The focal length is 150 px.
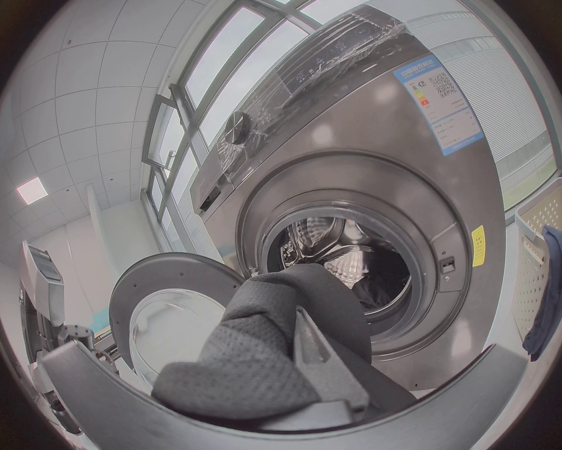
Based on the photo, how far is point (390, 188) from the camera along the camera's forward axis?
156 mm

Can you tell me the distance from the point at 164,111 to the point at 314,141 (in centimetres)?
262.7

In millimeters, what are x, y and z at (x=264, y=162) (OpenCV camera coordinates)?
(-27, -100, 233)

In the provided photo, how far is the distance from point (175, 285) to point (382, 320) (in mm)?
468

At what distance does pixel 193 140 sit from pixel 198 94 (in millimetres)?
622

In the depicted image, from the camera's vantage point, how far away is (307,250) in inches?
24.44

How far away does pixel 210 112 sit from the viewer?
1295mm

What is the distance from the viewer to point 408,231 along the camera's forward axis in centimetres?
15.9

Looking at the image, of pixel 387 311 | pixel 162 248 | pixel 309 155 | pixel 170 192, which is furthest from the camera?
pixel 162 248

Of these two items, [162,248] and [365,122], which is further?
[162,248]

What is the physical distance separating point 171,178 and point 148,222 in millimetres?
1979

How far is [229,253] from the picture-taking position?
1.301 ft

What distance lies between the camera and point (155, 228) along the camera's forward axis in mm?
2994

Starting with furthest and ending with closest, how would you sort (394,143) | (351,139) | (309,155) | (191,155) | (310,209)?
(191,155)
(310,209)
(309,155)
(351,139)
(394,143)

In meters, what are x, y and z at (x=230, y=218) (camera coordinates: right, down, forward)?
(-0.117, -0.014, 0.337)

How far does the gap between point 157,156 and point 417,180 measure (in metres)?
3.348

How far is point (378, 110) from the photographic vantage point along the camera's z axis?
0.415ft

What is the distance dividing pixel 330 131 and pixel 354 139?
31 millimetres

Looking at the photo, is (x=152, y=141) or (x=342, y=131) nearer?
(x=342, y=131)

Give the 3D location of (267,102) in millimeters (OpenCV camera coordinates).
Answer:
(-21, -181, 189)

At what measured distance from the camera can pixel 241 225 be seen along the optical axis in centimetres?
32.9

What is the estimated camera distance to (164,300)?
271 mm

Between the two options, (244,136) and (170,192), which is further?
(170,192)
